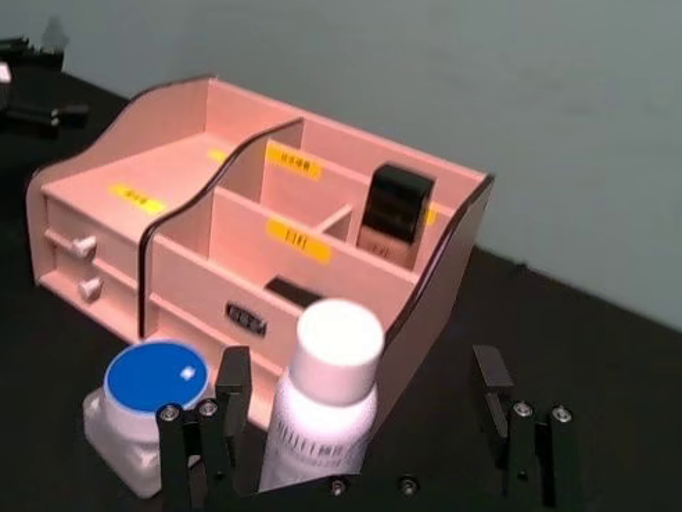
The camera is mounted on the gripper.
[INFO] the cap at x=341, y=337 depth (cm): 21.2
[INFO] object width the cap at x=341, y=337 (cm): 3.1
